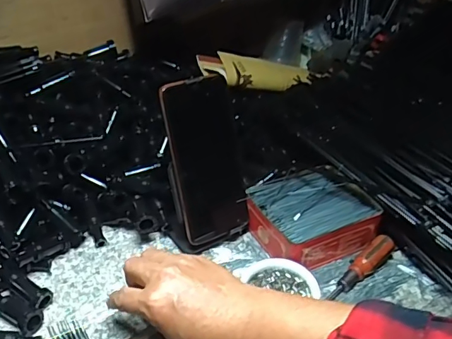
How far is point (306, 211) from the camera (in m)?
0.500
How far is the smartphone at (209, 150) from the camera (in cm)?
49.1
